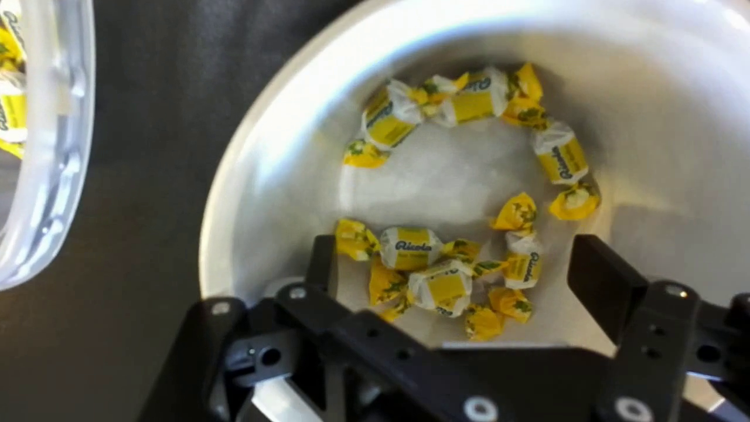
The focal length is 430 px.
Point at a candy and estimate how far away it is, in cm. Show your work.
Position in the image: (477, 103)
Opposite edges: (441, 103), (507, 88)
Apparent size = sqrt((507 - 441)^2 + (103 - 88)^2) = 68 px
Actual size: about 2.3 cm
Distance from the camera = focal length * actual size / apparent size = 430 * 2.3 / 68 = 14.5 cm
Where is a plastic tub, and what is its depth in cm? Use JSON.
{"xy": [40, 179], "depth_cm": 12.1}
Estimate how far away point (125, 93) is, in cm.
16.6
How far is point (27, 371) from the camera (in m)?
0.219
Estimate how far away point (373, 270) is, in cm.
18.1
